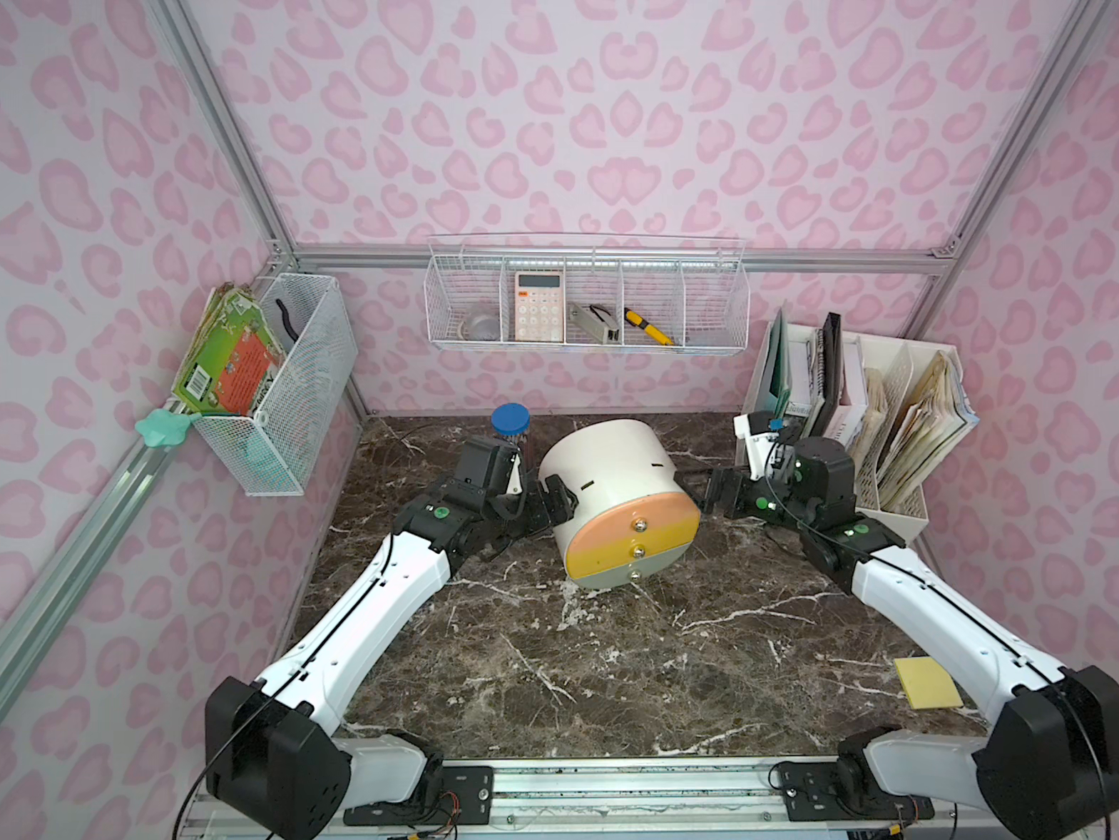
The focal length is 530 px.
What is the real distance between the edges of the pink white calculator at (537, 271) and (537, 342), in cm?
12.6
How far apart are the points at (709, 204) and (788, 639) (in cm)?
75.3
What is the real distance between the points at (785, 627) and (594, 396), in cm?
63.6
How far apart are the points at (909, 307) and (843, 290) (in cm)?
14.7
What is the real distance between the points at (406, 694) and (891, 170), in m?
1.155
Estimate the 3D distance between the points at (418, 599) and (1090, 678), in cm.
57.1
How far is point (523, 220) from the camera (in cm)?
94.1
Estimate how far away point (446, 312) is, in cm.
103.4
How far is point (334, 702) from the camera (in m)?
0.426
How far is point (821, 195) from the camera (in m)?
0.908
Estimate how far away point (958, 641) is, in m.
0.472
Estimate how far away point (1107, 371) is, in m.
0.708
